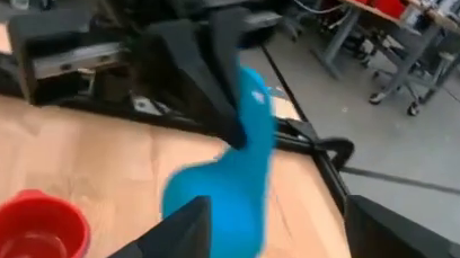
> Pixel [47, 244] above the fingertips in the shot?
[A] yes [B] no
B
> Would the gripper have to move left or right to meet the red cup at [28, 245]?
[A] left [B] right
A
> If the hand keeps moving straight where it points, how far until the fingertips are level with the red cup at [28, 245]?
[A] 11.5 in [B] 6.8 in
B
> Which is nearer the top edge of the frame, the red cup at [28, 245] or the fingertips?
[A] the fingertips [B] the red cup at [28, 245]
A
